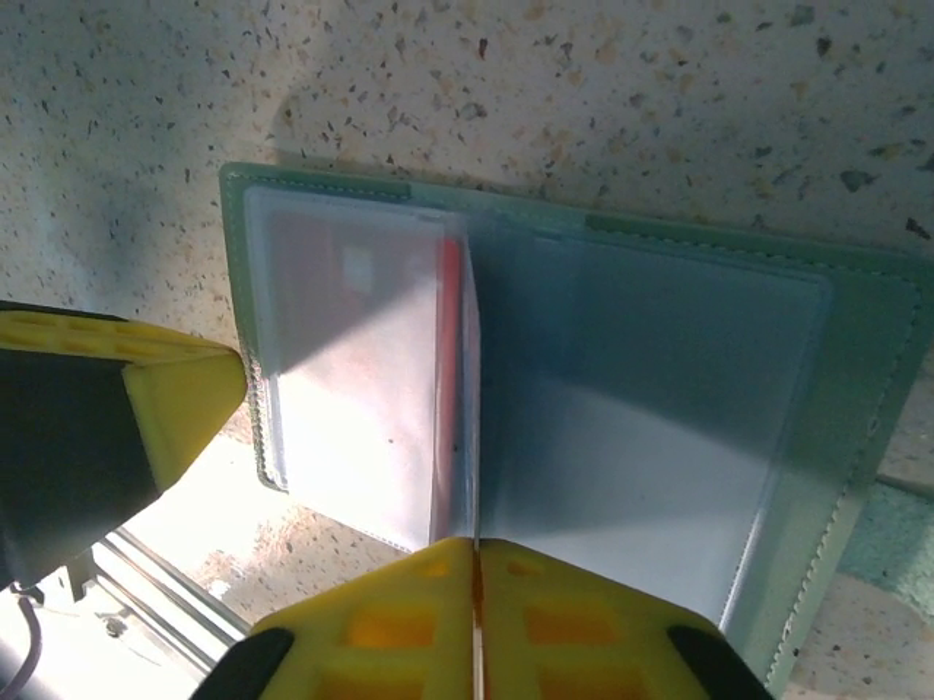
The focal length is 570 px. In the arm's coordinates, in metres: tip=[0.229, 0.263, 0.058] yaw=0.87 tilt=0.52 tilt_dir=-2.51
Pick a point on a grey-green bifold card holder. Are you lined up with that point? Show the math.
Grey-green bifold card holder: pixel (686, 390)
Going straight down, the gripper lands at: (568, 455)
Offset right in the picture ≈ 0.024 m
Offset up in the picture ≈ 0.020 m
Picture right, in the arm's axes = (cos(yaw), sin(yaw)) = (cos(0.87), sin(0.87)) = (0.645, 0.764)
Picture up, in the arm's axes = (-sin(yaw), cos(yaw)) = (-0.764, 0.645)
Move = offset right × picture right + offset up × picture up = 0.024 × (0.645, 0.764) + 0.020 × (-0.764, 0.645) = (0.000, 0.031) m
New position = tip + move = (0.229, 0.263) + (0.000, 0.031) = (0.229, 0.294) m
Length of the move = √(0.000² + 0.031²) = 0.031 m
Lined up (within 0.02 m)? 0.031 ≥ 0.02, so no
